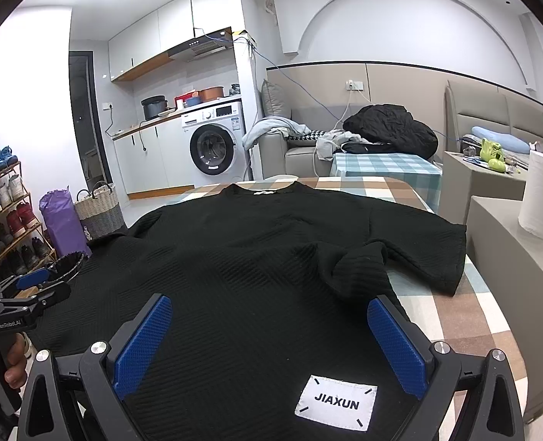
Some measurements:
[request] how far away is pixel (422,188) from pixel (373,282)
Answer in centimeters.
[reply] 120
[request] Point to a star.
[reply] not in this picture
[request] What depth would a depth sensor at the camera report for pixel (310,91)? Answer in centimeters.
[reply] 275
